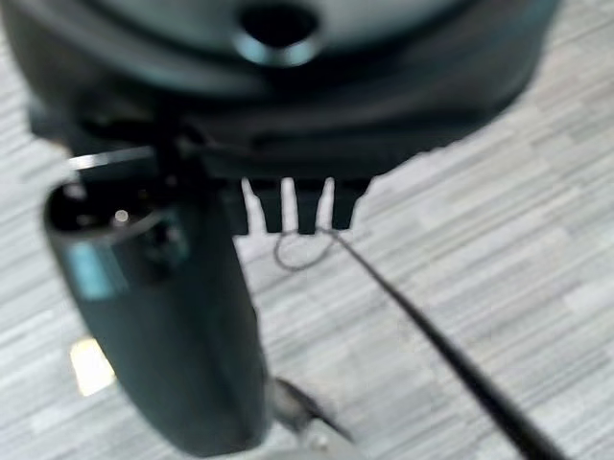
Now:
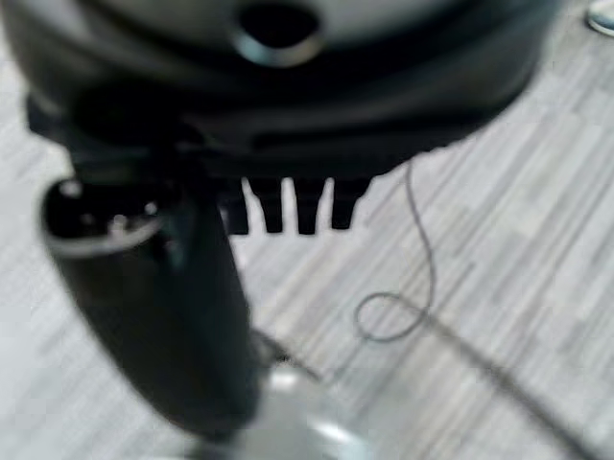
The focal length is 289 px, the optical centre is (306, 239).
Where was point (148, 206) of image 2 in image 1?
on the gripper
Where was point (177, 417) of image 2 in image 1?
on the gripper
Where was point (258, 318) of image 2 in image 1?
hidden
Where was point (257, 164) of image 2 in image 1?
on the gripper
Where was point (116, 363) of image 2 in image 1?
on the gripper
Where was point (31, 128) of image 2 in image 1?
on the gripper
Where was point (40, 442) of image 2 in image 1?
out of view
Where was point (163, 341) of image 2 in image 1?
on the gripper
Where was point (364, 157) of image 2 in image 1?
on the gripper
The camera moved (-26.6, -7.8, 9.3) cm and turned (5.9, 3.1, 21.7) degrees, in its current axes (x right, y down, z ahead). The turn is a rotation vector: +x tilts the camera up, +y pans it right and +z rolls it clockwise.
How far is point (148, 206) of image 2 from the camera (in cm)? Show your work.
Match in image 1: it moves with the camera, so can't triangulate
Estimated depth ≈ 5.8 cm
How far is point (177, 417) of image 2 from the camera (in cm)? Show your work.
Match in image 1: it moves with the camera, so can't triangulate
Estimated depth ≈ 7.7 cm
